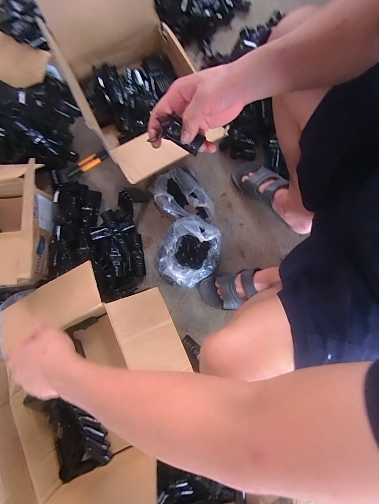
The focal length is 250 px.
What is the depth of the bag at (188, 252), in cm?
69.4
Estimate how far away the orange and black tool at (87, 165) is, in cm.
80.7
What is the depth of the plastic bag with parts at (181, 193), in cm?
74.5
